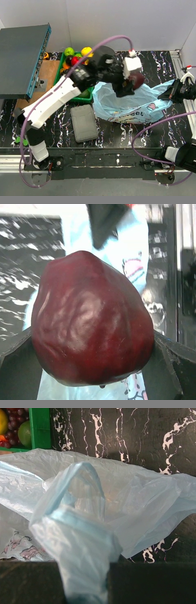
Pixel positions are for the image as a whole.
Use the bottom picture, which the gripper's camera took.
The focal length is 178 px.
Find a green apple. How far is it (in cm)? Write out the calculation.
Pixel: (25, 433)
Edge pixels: (23, 422), (25, 445)
Apparent size = √((25 - 23)² + (445 - 422)²) = 23 px
Physical size ≈ 5.8 cm
Distance = focal length × physical size / apparent size = 178 × 5.8 / 23 = 44.9 cm
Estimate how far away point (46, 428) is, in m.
0.460
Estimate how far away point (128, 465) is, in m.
0.331
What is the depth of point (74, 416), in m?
0.409
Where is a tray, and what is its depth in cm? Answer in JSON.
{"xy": [40, 424], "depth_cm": 44.3}
